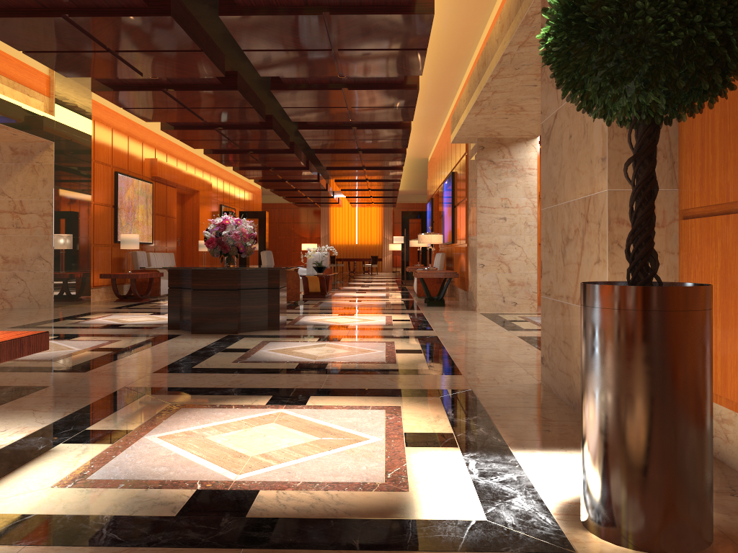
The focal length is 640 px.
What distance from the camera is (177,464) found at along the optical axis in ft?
8.73

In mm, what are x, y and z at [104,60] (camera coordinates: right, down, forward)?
(-3267, -2354, 7900)

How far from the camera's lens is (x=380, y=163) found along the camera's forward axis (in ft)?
54.7

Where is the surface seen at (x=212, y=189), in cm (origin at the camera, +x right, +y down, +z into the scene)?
(-498, -195, 2029)

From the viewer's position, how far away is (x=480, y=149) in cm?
1004

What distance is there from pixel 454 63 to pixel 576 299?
26.8ft

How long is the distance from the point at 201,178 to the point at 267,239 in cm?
527

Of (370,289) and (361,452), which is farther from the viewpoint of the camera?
(370,289)

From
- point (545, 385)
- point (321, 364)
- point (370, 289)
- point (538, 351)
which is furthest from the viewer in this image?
point (370, 289)

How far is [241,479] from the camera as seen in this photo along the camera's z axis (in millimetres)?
2490

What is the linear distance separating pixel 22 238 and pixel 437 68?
7579 millimetres

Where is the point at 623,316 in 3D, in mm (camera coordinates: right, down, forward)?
(763, 197, 1918)

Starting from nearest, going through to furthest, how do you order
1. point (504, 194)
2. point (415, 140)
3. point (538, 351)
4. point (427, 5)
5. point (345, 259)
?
point (538, 351) → point (427, 5) → point (504, 194) → point (415, 140) → point (345, 259)

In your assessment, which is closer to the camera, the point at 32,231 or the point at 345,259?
the point at 32,231

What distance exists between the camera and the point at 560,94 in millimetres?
3931

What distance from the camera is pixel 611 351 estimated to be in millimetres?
1944

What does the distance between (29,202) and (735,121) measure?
10.7 meters

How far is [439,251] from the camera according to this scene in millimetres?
16572

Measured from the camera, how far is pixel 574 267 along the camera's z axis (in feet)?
11.9

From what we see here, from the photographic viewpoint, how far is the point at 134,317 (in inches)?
355

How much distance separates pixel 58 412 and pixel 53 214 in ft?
26.1

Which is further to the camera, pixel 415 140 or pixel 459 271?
pixel 415 140

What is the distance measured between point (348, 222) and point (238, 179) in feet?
37.0
